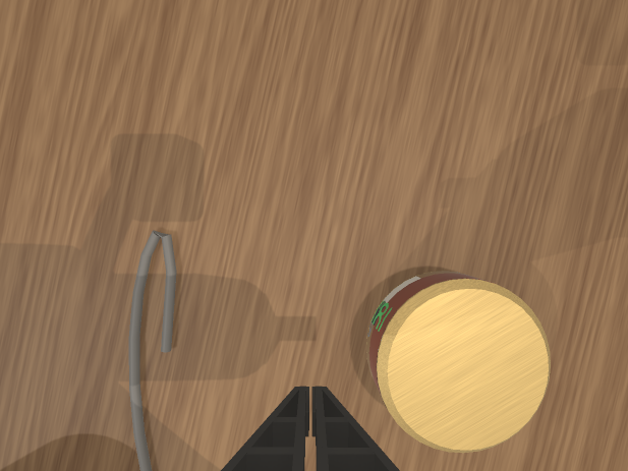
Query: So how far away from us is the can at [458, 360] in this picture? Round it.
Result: 16 cm or so.
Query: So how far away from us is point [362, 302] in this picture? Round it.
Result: 19 cm or so.
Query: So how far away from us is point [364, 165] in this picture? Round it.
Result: 19 cm or so.
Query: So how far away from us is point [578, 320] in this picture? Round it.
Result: 20 cm or so.
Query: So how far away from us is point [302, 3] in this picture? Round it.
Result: 19 cm or so.
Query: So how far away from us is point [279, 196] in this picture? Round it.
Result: 19 cm or so.
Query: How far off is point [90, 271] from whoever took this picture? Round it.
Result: Somewhere near 19 cm.
